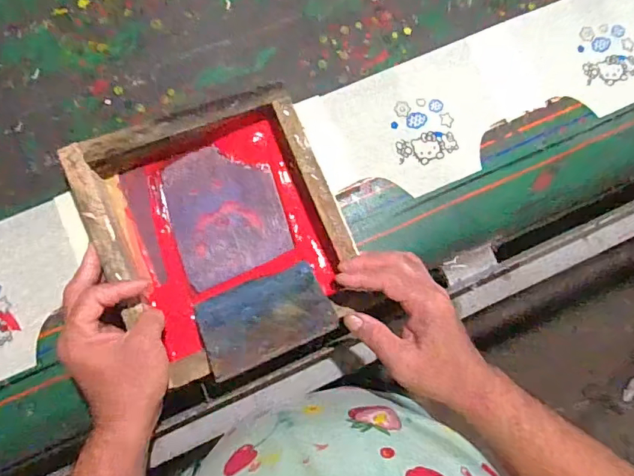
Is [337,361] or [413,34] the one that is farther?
[413,34]

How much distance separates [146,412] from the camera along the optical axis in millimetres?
414

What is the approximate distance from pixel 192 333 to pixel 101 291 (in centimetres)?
10.6

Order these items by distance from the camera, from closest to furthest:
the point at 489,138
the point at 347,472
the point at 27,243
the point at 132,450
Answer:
the point at 347,472, the point at 132,450, the point at 27,243, the point at 489,138

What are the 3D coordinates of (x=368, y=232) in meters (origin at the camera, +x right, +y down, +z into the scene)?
(0.058, -0.006, 0.527)

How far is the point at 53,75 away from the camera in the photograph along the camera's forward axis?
0.53 metres

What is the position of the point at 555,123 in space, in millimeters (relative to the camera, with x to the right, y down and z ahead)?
(288, -138, 572)

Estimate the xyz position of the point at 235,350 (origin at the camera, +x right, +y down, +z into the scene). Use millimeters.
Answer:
(-75, 104, 438)

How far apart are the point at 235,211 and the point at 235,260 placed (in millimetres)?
55

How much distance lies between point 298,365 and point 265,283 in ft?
0.29

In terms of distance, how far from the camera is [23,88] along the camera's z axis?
52.5cm

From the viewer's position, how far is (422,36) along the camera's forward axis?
0.57 m

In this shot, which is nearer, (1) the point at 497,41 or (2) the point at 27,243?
(2) the point at 27,243

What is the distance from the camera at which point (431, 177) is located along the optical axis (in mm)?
546

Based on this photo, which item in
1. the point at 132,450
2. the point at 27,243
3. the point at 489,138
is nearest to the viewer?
the point at 132,450

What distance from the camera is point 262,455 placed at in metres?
0.38

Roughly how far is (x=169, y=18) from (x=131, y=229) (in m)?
0.25

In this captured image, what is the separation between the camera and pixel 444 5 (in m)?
0.59

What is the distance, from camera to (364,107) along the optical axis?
1.820ft

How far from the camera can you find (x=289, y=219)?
1.708ft

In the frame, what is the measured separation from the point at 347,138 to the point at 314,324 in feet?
0.74

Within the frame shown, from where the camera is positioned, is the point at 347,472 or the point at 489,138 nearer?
the point at 347,472

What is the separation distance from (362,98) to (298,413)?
0.35 m
